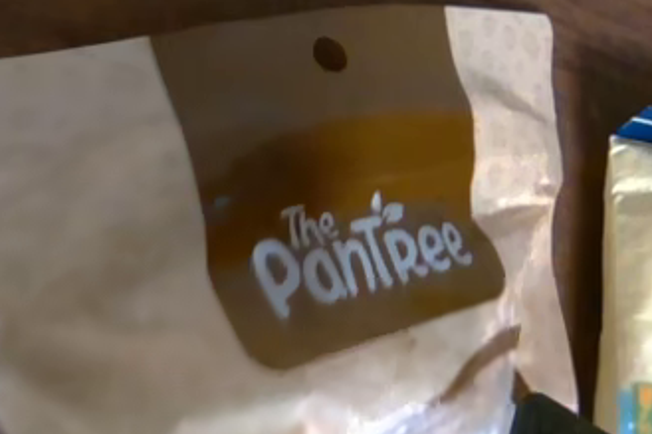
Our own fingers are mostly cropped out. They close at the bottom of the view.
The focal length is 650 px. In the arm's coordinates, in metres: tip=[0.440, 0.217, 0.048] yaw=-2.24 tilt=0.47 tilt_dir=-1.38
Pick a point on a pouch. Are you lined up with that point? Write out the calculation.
Pouch: at (215, 232)
Going straight down, the gripper lands at: (217, 386)
Offset right in the image ≈ 0.001 m
Offset up in the image ≈ 0.024 m
Image right, in the arm's axes = (cos(yaw), sin(yaw)) = (cos(-2.24), sin(-2.24)) = (-0.620, -0.784)
Image up, in the arm's axes = (-sin(yaw), cos(yaw)) = (0.784, -0.620)
Move = offset right × image right + offset up × image up = 0.001 × (-0.620, -0.784) + 0.024 × (0.784, -0.620) = (0.018, -0.016) m
New position = tip + move = (0.440, 0.217) + (0.018, -0.016) = (0.458, 0.201) m
Distance to move = √(0.018² + (-0.016)²) = 0.024 m
Lined up (within 0.02 m)? 0.024 ≥ 0.02, so no
